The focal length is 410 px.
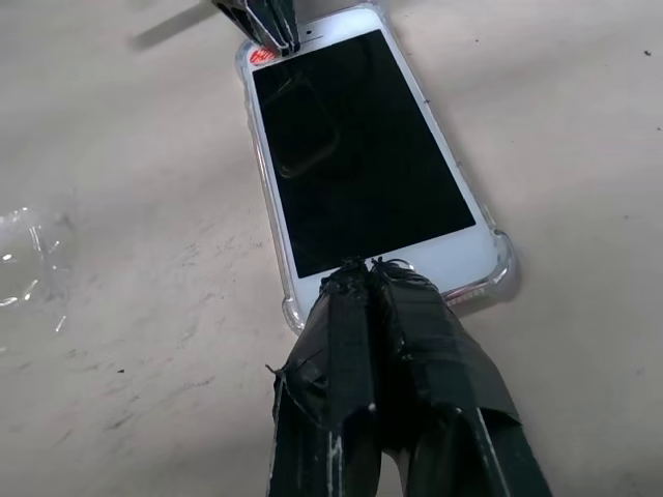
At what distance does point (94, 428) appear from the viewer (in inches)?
4.19

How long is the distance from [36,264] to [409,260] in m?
0.12

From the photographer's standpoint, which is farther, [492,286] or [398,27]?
[398,27]

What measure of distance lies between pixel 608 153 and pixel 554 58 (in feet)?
0.13

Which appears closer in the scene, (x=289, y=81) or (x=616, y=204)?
(x=616, y=204)

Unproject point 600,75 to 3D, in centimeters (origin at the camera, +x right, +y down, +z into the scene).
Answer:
(8.2, -5.2, 12.1)

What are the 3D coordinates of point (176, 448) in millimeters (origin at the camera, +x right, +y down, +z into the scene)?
(-37, 50, 101)

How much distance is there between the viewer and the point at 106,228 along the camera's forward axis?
136 millimetres

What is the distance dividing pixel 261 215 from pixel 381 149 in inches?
1.63

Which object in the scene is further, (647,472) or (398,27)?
(398,27)

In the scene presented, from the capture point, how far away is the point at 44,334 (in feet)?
0.40

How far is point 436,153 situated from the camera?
118mm

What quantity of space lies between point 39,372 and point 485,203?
0.13 metres

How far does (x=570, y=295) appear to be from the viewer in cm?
9.6

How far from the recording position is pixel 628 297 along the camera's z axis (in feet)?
0.31

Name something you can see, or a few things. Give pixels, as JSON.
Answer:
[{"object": "clear plastic phone case", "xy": [499, 272]}]

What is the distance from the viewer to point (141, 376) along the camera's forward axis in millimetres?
111

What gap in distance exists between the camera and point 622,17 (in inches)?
5.02
